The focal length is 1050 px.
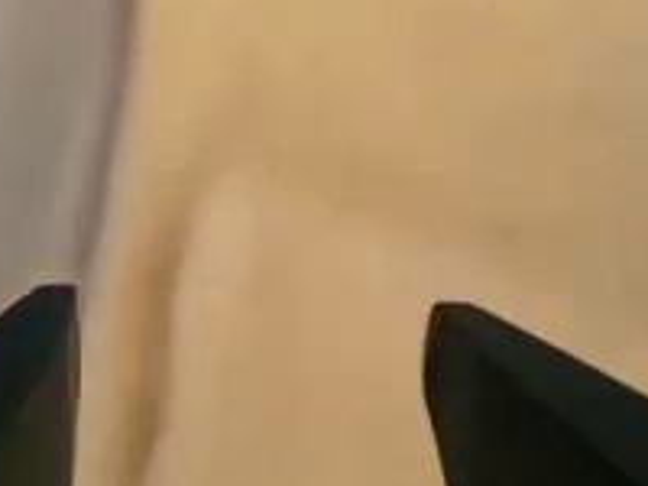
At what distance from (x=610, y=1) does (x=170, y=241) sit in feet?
0.490

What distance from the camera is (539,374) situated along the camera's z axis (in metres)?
0.091

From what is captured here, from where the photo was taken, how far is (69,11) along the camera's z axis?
22.0 cm

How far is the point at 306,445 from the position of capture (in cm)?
20.7

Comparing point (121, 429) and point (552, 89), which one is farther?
point (552, 89)

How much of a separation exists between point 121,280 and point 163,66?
5.1 centimetres

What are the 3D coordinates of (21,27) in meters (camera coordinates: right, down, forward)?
(-0.064, -0.046, 0.214)

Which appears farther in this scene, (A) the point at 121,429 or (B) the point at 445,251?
(B) the point at 445,251

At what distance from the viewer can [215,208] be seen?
21.8 cm

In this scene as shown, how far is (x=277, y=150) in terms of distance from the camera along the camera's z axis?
229mm

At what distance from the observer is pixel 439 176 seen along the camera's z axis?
24.5 centimetres

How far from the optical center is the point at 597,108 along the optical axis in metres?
0.274

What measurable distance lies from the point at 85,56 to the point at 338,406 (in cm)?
8.9

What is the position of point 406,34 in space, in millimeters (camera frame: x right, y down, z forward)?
(19, -51, 258)

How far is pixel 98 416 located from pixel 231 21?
0.096 m

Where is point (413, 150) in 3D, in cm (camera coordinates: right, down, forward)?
(1.9, -2.1, 24.5)

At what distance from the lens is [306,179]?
0.754 ft

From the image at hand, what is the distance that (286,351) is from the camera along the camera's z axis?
21.3cm

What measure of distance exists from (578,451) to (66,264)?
0.137 metres

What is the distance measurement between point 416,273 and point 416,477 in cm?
4.3
